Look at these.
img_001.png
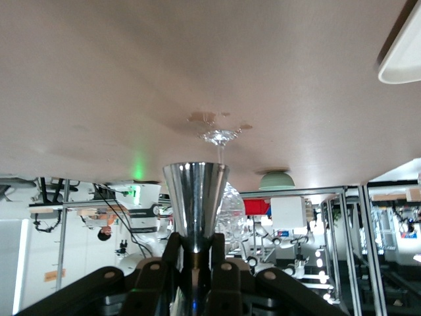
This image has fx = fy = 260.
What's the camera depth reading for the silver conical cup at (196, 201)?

5.6 in.

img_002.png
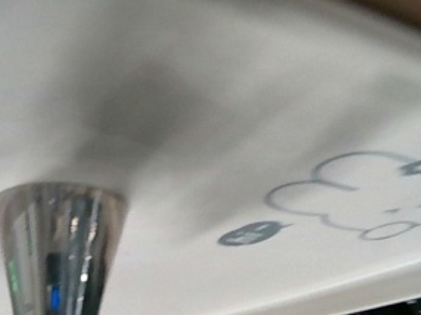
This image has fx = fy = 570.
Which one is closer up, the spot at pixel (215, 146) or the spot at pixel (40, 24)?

The spot at pixel (40, 24).

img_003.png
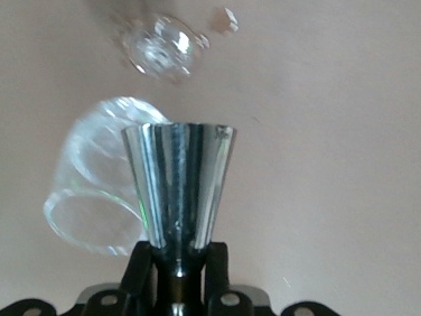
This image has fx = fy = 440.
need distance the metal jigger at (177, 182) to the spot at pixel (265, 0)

10.0 in.

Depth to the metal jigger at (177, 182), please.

5.6 in.

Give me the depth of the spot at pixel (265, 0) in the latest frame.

13.7 in.

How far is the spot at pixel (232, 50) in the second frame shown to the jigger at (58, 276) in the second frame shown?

3.2 in.

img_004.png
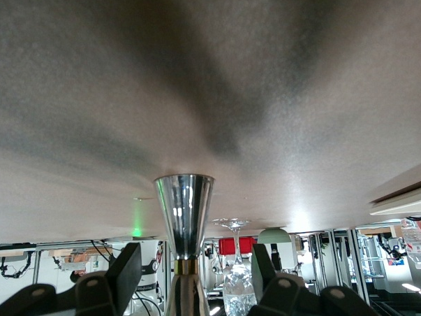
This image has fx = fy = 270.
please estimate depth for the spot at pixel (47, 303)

4.0 in.

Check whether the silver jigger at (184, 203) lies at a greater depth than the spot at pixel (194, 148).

Yes.

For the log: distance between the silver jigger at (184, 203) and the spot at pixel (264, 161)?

2.2 in.

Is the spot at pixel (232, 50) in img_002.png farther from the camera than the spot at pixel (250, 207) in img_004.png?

No.

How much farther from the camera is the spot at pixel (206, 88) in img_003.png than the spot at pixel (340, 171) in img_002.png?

10.5 in.

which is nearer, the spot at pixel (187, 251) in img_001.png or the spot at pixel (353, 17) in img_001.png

The spot at pixel (187, 251) in img_001.png.

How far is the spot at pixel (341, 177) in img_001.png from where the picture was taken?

45.7 in.

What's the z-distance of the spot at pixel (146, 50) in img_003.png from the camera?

15.6 in.

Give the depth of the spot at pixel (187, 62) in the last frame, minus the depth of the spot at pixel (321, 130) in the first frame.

-16.2 in.

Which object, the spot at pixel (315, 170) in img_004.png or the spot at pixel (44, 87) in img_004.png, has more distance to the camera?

The spot at pixel (315, 170) in img_004.png.

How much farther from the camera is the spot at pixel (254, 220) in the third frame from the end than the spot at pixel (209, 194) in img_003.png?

1.5 in.

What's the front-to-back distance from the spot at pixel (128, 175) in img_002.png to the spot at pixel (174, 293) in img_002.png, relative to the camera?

5.0 in.

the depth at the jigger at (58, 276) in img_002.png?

5.9 in.

